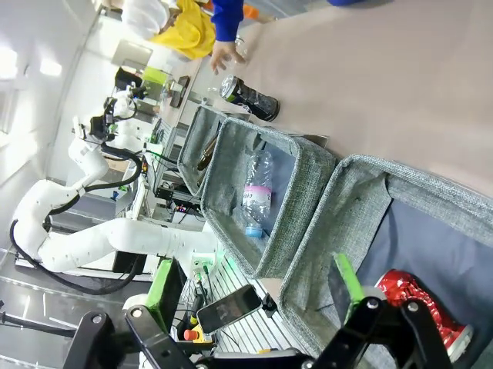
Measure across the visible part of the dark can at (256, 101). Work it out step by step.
Actual span ≈ 14.2 cm
Edges: (222, 83), (277, 113)
Span in the image = √((277 − 222)² + (113 − 83)²) = 63 px
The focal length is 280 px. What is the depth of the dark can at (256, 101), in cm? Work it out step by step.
Depth = focal length × actual span ÷ span in the image = 280 × 14.2 ÷ 63 = 63.1 cm
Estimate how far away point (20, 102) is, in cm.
276.7
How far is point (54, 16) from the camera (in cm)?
273.3
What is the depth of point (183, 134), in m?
2.242
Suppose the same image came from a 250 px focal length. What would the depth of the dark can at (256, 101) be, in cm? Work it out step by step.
Depth = focal length × actual span ÷ span in the image = 250 × 14.2 ÷ 63 = 56.3 cm
